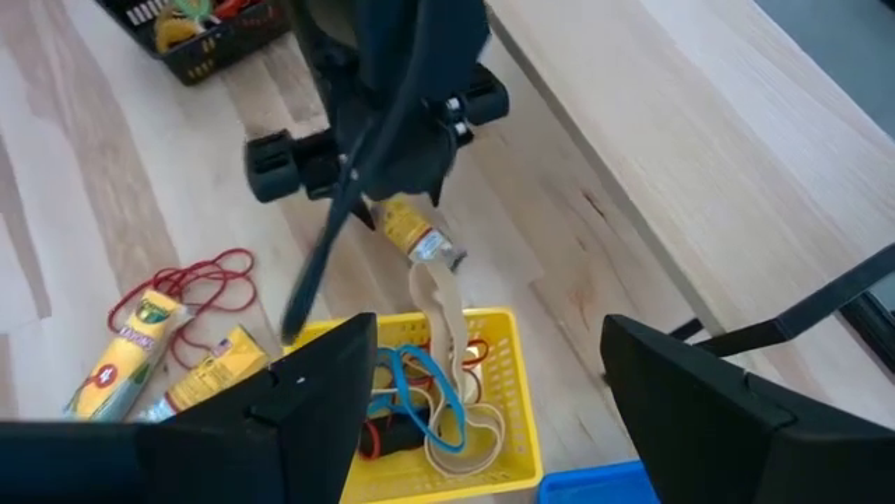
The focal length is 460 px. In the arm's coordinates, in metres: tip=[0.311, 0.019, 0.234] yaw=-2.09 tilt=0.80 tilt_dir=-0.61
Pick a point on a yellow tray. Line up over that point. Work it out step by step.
Yellow tray: at (396, 478)
Where the gripper would land: (430, 416)
Gap right in the image ≈ -0.021 m
Gap up in the image ≈ -0.037 m
Image right, in the arm's axes = (cos(yaw), sin(yaw)) = (cos(-2.09), sin(-2.09)) = (-0.496, -0.868)
Image up, in the arm's axes = (-sin(yaw), cos(yaw)) = (0.868, -0.496)
Move = gap right × image right + gap up × image up = -0.021 × (-0.496, -0.868) + (-0.037) × (0.868, -0.496) = (-0.022, 0.037) m
Goal = tip + move = (0.311, 0.019) + (-0.022, 0.037) = (0.289, 0.056) m
Length of the move = √((-0.022)² + 0.037²) = 0.043 m
Lined up before the move (within 0.02 m)? 0.043 ≥ 0.02, so no
